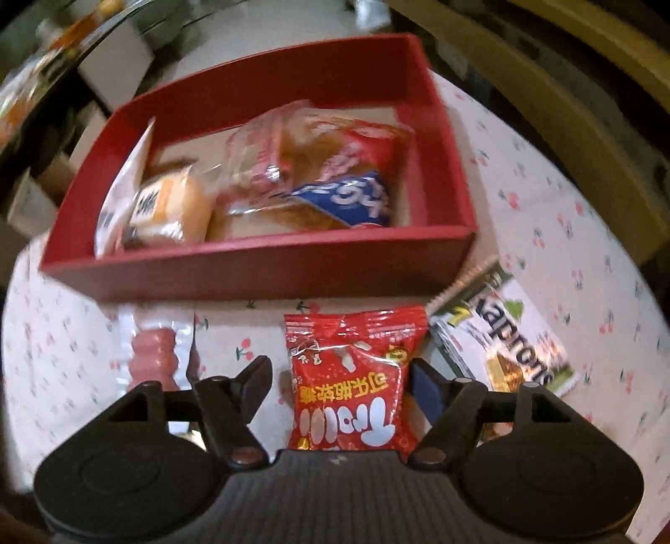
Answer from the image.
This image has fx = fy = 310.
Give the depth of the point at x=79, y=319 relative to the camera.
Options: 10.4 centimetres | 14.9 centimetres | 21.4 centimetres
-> 21.4 centimetres
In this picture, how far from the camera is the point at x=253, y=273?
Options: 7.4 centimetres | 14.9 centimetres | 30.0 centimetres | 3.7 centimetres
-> 14.9 centimetres
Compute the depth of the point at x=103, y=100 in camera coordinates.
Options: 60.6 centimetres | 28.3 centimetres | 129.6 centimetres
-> 60.6 centimetres
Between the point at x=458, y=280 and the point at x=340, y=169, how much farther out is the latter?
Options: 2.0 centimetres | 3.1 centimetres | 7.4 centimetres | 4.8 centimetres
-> 3.1 centimetres
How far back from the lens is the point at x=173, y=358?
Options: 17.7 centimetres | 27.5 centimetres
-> 17.7 centimetres
